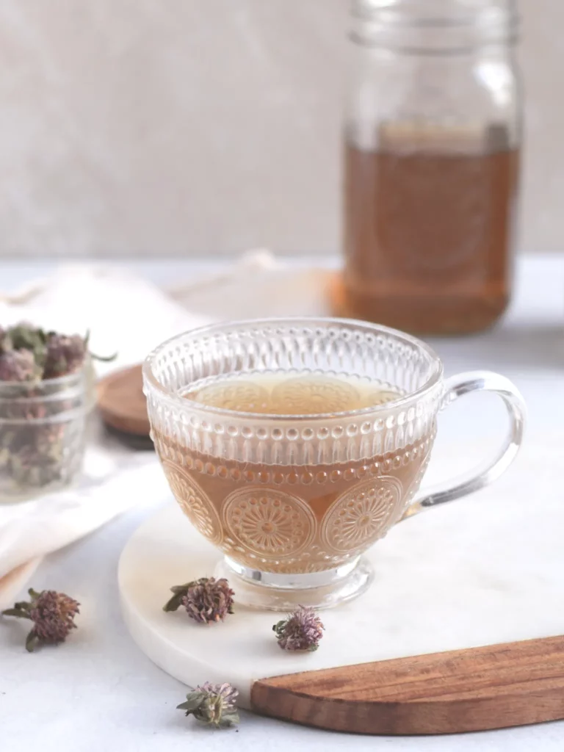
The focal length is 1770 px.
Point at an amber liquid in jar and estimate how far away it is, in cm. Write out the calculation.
Position in the image: (429, 233)
Endpoints: (407, 330), (454, 137)
Size in pixels = sqrt((454 - 407)^2 + (330 - 137)^2) = 199 px
Real size: about 9.7 cm
Distance from the camera = focal length * real size / size in pixels = 1770 * 9.7 / 199 = 86.3 cm
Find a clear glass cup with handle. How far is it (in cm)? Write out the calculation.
Position in the image: (309, 447)
Endpoints: (158, 457), (523, 429)
Size in pixels = sqrt((523 - 158)^2 + (457 - 429)^2) = 366 px
Real size: about 12.4 cm
Distance from the camera = focal length * real size / size in pixels = 1770 * 12.4 / 366 = 60.0 cm
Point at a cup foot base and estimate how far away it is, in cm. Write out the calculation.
Position in the image: (295, 586)
Endpoints: (217, 576), (369, 584)
Size in pixels = sqrt((369 - 217)^2 + (584 - 576)^2) = 152 px
Real size: about 5.3 cm
Distance from the camera = focal length * real size / size in pixels = 1770 * 5.3 / 152 = 61.7 cm
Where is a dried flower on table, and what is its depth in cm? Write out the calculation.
Position in the image: (203, 599)
Endpoints: (167, 601), (232, 600)
Size in pixels = sqrt((232 - 167)^2 + (601 - 600)^2) = 65 px
Real size: about 2.2 cm
Distance from the camera = focal length * real size / size in pixels = 1770 * 2.2 / 65 = 59.9 cm
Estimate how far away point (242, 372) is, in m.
0.672
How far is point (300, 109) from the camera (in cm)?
108.0
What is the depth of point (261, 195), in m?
1.107
